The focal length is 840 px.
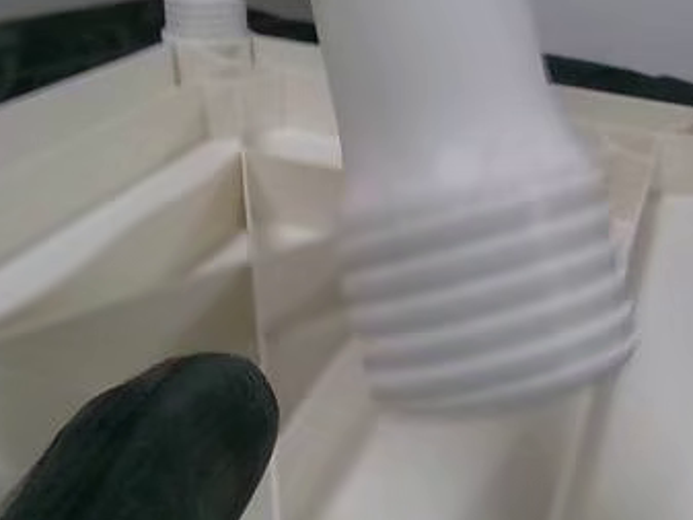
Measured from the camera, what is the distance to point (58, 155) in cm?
38.0

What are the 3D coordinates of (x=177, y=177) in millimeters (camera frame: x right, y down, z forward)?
(-76, -38, 396)

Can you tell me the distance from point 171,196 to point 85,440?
12.35 inches

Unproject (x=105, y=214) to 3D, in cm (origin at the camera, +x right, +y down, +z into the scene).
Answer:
(-9.8, -1.8, 35.8)

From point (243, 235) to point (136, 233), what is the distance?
0.05 meters

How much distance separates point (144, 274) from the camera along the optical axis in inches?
12.98

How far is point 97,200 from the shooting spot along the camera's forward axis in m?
0.37

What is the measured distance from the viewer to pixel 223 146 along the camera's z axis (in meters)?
0.42

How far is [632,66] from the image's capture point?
18.29 inches

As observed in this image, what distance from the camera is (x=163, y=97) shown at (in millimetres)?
437

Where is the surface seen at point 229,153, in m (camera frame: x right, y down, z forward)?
(-0.056, -0.052, 0.420)

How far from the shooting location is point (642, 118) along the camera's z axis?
462 mm

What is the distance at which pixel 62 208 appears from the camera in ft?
1.16

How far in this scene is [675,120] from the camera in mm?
448
